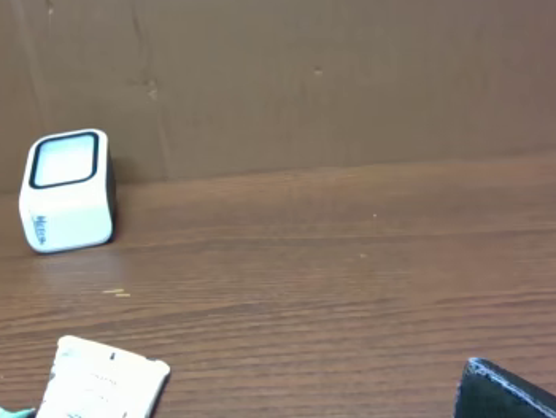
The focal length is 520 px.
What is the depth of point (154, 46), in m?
0.590
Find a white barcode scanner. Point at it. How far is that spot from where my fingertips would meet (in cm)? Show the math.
Where the fingertips would meet: at (202, 386), depth ~ 9.5 cm
White barcode scanner: at (69, 185), depth ~ 52.3 cm
Ahead = object depth - fingertip depth = 52.3 - 9.5 = 42.8 cm
Right of the fingertips ~ -13.6 cm
Down from the fingertips ~ -4.7 cm
Total distance = sqrt(ahead**2 + right**2 + down**2) = sqrt(42.8**2 + (-13.6)**2 + (-4.7)**2) = 45.2 cm
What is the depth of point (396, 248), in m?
0.444
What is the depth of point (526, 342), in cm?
32.9
